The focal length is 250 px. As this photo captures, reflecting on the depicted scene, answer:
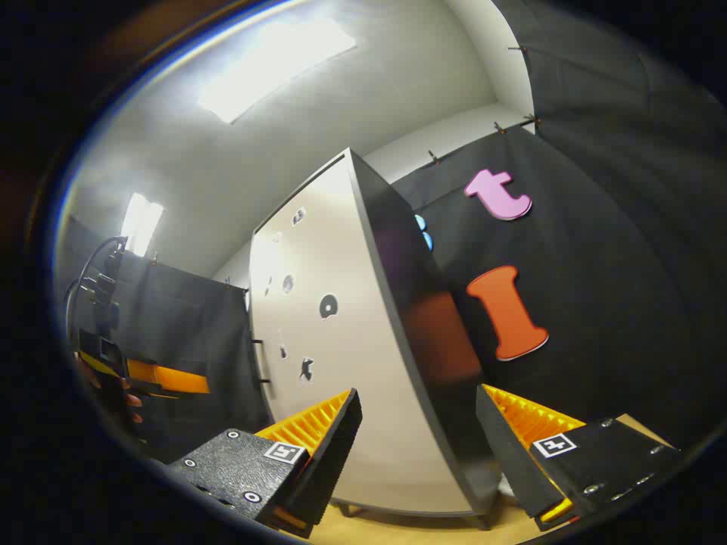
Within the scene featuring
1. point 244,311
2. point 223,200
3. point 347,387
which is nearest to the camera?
point 347,387

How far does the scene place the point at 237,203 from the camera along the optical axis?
2.216 metres

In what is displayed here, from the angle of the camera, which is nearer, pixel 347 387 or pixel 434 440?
pixel 434 440

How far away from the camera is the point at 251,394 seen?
1.119 metres

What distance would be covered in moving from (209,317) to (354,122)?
193.3 cm

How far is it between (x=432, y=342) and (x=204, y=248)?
329.0 centimetres

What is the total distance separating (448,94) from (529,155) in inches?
55.05

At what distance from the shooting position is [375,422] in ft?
0.837

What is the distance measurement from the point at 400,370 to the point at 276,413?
1.069 ft

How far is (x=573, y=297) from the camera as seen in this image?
1.591 feet

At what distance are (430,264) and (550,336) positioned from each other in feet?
1.374

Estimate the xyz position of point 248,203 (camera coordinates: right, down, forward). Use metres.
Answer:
(-1.237, -0.799, 2.274)

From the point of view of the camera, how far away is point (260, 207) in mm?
2378

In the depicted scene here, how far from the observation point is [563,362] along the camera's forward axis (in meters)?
0.451

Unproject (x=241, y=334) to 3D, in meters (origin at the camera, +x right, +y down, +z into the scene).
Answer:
(-0.809, 0.435, 1.400)

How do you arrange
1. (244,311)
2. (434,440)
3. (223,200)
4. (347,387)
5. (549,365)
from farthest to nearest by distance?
(223,200) → (244,311) → (549,365) → (347,387) → (434,440)

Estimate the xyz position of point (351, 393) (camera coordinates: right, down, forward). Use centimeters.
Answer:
(-1.1, 8.2, 13.0)

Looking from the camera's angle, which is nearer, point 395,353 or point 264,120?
point 395,353

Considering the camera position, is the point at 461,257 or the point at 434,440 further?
the point at 461,257

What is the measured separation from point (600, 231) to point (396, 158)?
5.427ft

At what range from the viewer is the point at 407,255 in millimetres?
443

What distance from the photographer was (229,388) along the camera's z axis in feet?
3.424

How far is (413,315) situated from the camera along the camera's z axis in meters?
0.321
